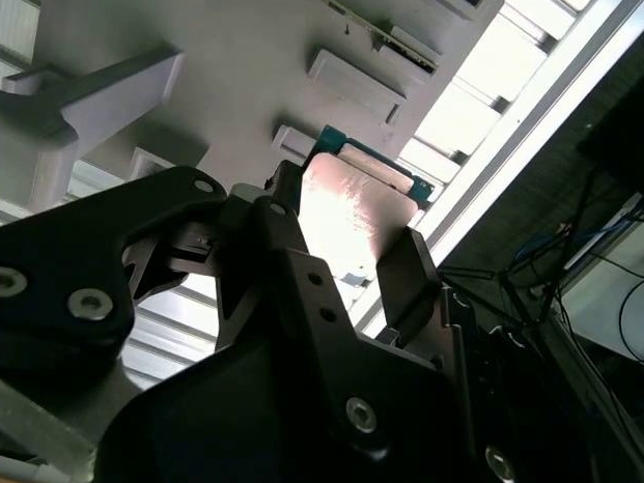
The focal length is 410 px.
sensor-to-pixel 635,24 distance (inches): 9
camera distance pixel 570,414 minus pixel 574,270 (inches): -44
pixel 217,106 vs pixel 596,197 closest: pixel 217,106
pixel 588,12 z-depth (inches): 9
